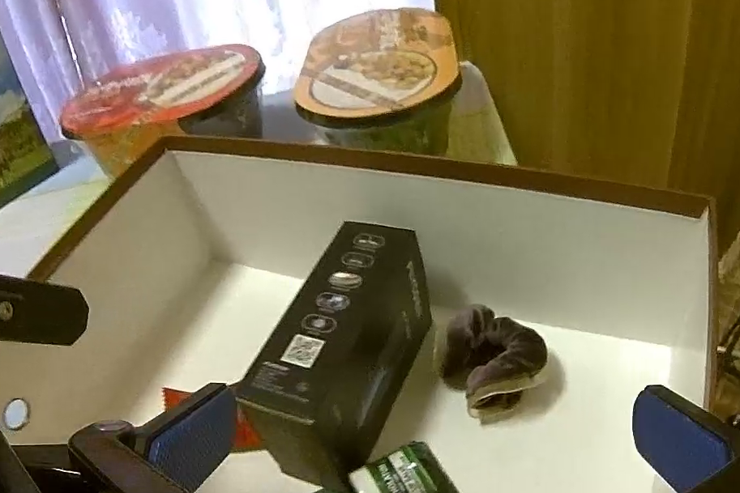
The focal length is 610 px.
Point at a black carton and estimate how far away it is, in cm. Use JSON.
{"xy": [326, 376], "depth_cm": 26.0}
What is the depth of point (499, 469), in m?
0.299
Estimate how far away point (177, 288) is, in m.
0.403
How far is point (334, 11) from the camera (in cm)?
134.1
